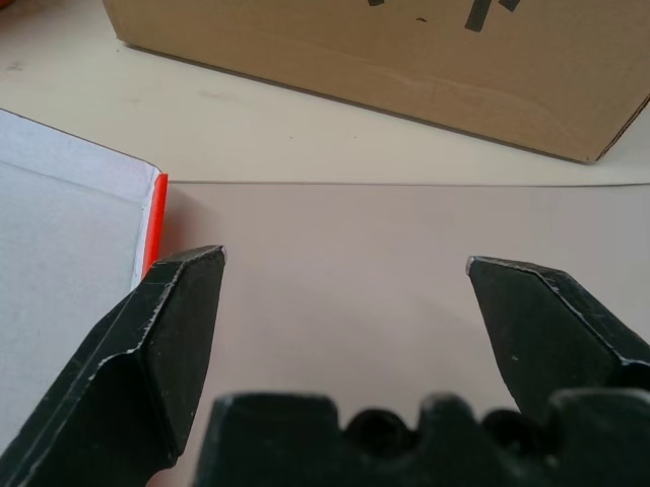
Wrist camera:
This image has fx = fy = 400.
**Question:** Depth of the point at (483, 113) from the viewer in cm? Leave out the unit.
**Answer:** 22.6

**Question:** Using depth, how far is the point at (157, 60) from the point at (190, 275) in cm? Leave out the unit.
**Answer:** 26.9

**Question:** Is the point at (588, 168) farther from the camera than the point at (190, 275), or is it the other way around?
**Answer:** point at (588, 168)

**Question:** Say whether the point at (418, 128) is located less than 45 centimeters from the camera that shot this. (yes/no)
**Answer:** yes

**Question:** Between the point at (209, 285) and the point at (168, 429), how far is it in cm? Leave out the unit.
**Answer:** 3.2

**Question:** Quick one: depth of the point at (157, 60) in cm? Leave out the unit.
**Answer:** 28.7

